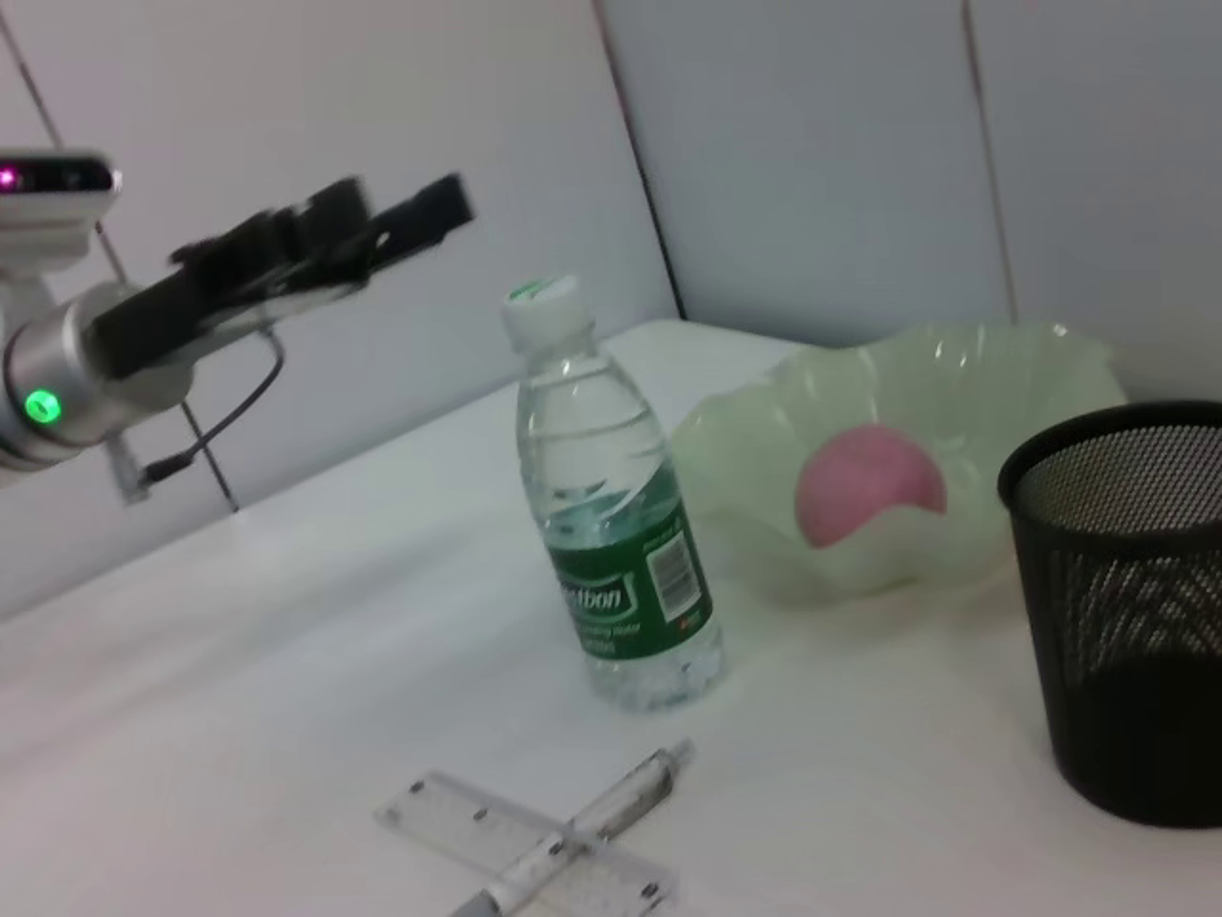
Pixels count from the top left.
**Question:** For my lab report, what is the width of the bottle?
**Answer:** 5.7 cm

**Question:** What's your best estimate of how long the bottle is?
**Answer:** 17.9 cm

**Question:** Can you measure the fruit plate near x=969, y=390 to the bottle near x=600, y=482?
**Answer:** 25.7 cm

